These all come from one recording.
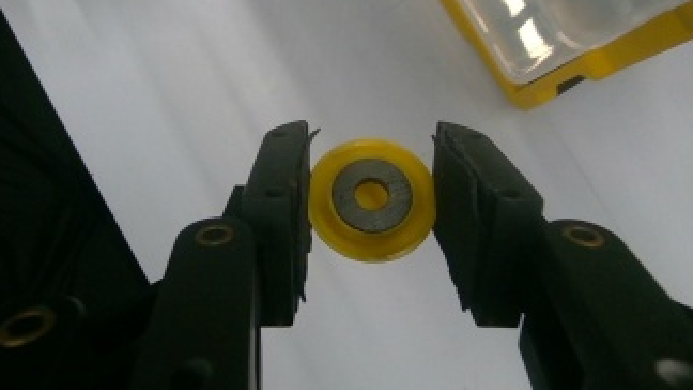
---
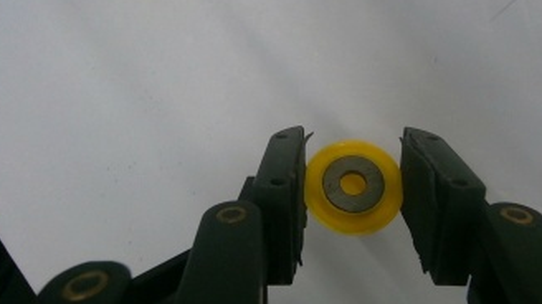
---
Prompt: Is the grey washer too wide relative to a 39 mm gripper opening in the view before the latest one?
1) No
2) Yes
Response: 1

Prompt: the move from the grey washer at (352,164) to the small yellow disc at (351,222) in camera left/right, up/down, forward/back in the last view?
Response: 0 mm left / 14 mm down / 0 mm back.

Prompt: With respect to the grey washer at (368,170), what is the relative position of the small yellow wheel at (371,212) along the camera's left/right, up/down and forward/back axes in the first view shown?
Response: 0 mm right / 9 mm down / 1 mm back.

